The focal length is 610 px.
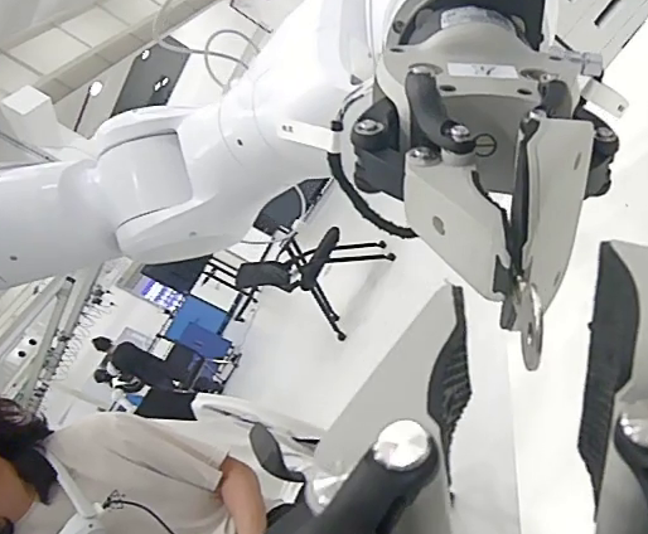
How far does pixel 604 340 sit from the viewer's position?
0.097 metres

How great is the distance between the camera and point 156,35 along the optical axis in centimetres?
580.0

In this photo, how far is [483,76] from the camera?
0.194 meters

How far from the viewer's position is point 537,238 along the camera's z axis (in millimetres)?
143

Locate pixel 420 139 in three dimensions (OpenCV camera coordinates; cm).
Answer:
(2.9, -3.9, 18.3)

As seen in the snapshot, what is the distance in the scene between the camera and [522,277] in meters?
0.141

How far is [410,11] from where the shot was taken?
24.5cm

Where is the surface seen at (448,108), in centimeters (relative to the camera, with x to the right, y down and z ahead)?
(3.9, -5.0, 19.0)

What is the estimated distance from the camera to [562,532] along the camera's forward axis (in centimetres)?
30.2

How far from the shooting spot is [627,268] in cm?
9.8

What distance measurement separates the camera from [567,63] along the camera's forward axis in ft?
0.675

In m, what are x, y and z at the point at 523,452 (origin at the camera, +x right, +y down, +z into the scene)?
(0.130, 0.123, 0.376)
